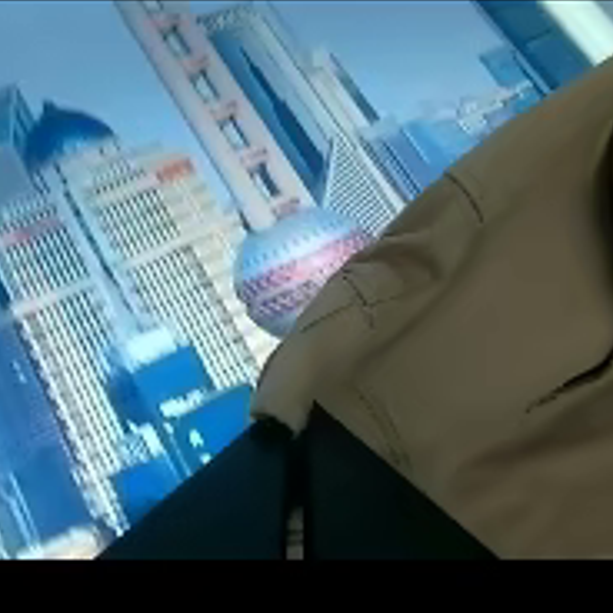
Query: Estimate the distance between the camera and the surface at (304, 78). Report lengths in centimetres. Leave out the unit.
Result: 38.9
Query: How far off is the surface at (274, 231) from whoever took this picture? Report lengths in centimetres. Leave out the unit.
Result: 35.9
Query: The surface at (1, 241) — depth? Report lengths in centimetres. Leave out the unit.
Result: 34.9
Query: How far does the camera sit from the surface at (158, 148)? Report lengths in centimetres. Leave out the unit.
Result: 37.1
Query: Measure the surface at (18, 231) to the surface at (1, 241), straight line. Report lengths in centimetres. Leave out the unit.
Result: 0.8
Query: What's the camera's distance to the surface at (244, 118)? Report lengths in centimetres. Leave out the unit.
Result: 37.9
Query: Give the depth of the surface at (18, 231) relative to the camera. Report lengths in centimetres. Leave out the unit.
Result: 35.1
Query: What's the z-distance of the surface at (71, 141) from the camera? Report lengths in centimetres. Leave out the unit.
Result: 36.9
